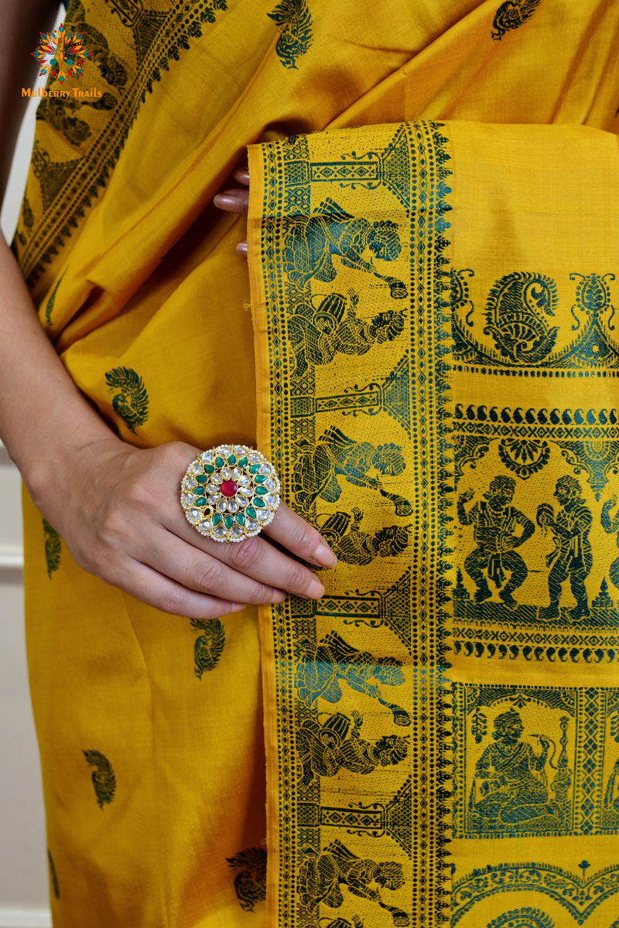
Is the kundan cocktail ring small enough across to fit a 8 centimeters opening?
yes
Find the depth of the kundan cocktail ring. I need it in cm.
38
